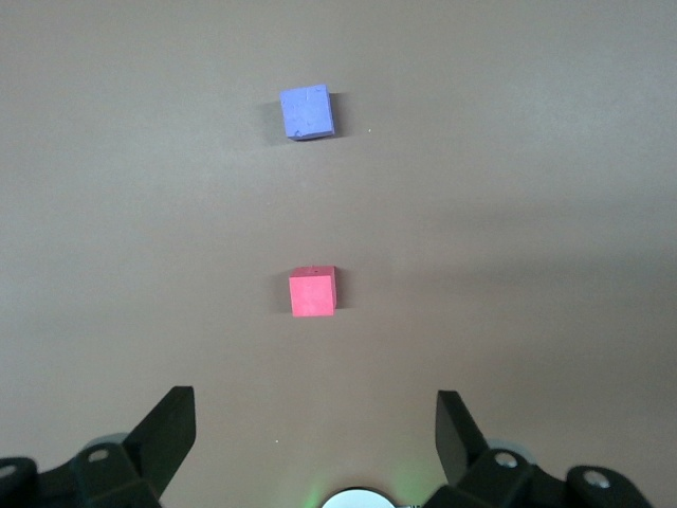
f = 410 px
What is the full left/right, up/down, forward/back move of the jaws toward the purple-blue cube at (306, 113)? Measure in meters. Just the number. Positive means left and up and forward. 0.036, 0.216, 0.385
State the lateral offset of the pinkish-red cube at (313, 291) with respect to the gripper tips. Measure in meters. Just the number. Use signs: + is left. 0.030
how far forward must the claw go to be level with the pinkish-red cube at (313, 291)
Measure in meters. Just the number. 0.411
